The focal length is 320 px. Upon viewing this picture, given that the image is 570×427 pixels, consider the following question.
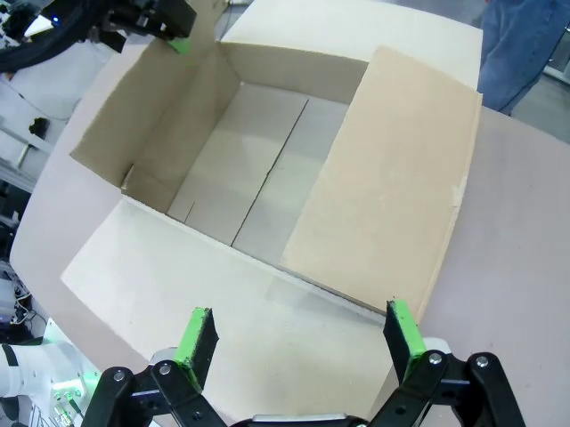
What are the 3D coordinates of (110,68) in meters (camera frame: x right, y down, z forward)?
(-0.415, -0.368, 0.626)

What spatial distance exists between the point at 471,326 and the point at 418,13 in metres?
0.389

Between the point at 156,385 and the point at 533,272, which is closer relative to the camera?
the point at 156,385

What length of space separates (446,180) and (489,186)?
0.144 m

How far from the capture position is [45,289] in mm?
488

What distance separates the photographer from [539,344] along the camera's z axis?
0.274 m

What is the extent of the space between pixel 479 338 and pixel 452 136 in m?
0.223

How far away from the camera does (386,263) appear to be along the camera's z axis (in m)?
0.244

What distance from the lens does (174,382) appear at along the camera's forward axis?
0.284 ft

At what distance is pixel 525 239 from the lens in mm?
313

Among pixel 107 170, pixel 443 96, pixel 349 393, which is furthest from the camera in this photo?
pixel 107 170

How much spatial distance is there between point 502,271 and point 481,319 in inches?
2.43

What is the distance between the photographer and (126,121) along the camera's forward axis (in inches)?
12.68

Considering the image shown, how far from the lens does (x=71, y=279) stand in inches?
12.07

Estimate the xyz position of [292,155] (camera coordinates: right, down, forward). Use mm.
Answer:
(10, -89, 422)

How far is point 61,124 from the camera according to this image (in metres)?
1.999

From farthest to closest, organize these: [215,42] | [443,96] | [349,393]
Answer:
1. [215,42]
2. [443,96]
3. [349,393]

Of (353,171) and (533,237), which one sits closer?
(353,171)

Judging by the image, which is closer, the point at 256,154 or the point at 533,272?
the point at 533,272

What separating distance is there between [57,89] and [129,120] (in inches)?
111.09

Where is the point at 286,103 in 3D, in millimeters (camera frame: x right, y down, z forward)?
(2, -174, 449)

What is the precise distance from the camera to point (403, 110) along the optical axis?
0.880 feet

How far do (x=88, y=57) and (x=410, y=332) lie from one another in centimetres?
311.2
